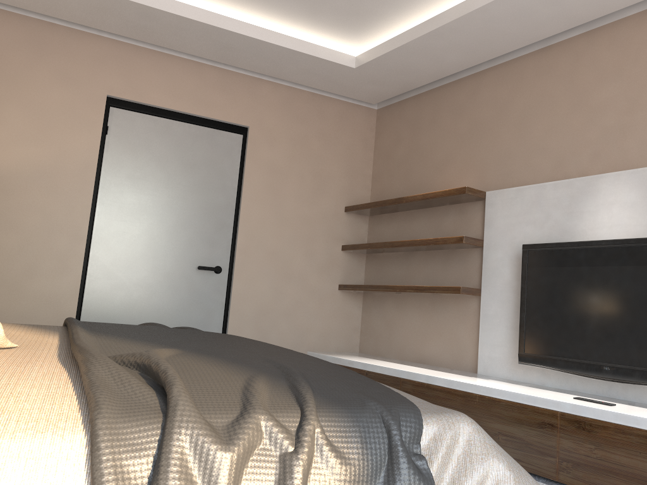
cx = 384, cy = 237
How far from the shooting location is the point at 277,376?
3.59ft

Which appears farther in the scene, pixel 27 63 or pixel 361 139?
pixel 361 139

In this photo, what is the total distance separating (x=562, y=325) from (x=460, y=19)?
1869 mm

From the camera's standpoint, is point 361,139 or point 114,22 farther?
point 361,139

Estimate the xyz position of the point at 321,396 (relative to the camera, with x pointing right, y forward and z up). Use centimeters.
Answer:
(-11, 101, -29)

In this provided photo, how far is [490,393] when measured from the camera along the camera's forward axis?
2969 millimetres

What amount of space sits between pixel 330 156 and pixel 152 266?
1638mm

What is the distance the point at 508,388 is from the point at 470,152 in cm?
171

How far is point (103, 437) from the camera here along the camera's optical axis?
75 cm

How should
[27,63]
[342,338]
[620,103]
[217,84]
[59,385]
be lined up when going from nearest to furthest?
[59,385]
[620,103]
[27,63]
[217,84]
[342,338]

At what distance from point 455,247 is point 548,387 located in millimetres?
1115

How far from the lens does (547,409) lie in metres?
2.69

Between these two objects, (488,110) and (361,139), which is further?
(361,139)

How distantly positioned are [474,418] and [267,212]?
2254 millimetres

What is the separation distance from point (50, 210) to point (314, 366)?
3.13 meters

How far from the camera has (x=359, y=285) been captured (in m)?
4.37

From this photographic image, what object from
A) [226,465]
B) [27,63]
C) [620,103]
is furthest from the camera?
[27,63]

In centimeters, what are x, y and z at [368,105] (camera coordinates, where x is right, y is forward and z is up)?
(-14, 486, 115)

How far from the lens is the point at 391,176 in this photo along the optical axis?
15.1 ft

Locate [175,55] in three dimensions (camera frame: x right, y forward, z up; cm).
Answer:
(-153, 409, 134)

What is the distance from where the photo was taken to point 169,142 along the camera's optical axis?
13.4 ft

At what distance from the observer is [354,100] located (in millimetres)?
4796

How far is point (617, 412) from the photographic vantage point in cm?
243
